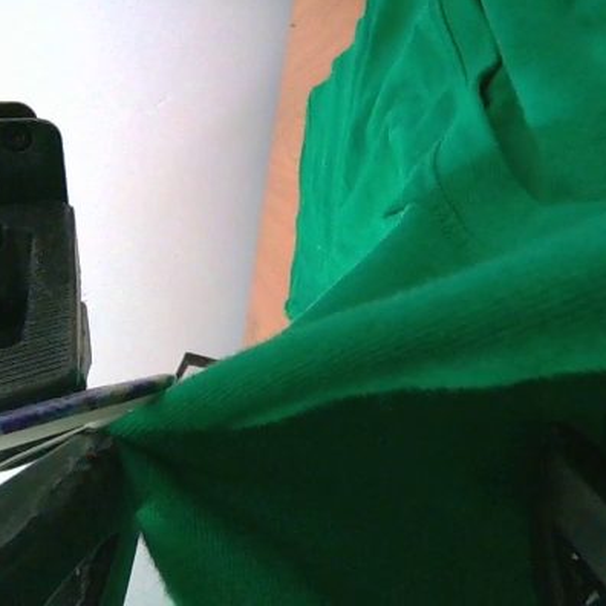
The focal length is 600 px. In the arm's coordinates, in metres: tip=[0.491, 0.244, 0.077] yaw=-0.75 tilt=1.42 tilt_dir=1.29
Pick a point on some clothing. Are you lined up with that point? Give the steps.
Clothing: pixel (447, 300)
Where the gripper would land if lowered vertically: (339, 439)
Error right in the picture ≈ 0.034 m
Error up in the picture ≈ 0.009 m
Picture right, in the arm's axes = (cos(yaw), sin(yaw)) = (cos(-0.75), sin(-0.75)) = (0.732, -0.682)
Picture up, in the arm's axes = (-sin(yaw), cos(yaw)) = (0.682, 0.732)
Move = error right × picture right + error up × picture up = 0.034 × (0.732, -0.682) + 0.009 × (0.682, 0.732) = (0.031, -0.017) m
Target = tip + move = (0.491, 0.244) + (0.031, -0.017) = (0.522, 0.227) m
Length of the move = √(0.031² + (-0.017)²) = 0.035 m
Lined up (within 0.02 m)? 0.035 ≥ 0.02, so no
